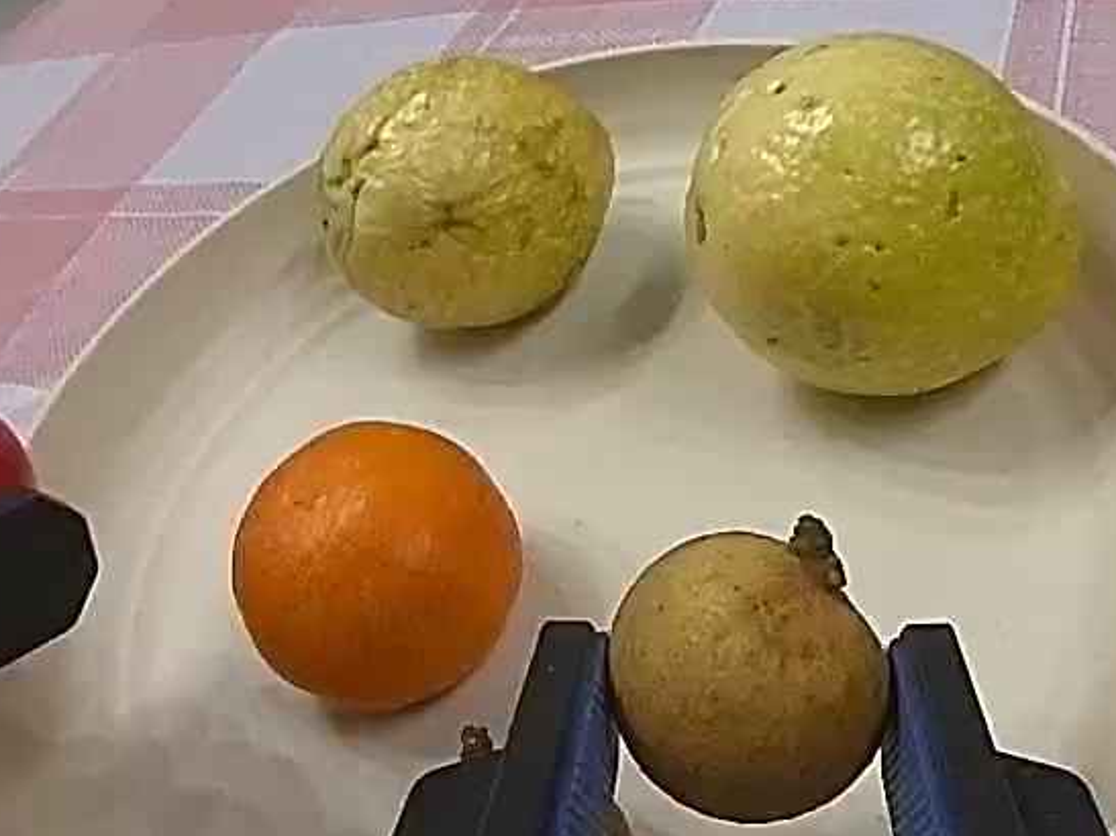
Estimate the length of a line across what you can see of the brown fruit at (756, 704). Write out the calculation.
Actual size ~ 2.8 cm
Edge pixels: (700, 536), (795, 818)
Size in the image = sqrt((795 - 700)**2 + (818 - 536)**2) = 298 px
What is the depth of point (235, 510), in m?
0.21
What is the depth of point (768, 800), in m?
0.11
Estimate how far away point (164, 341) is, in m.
0.23
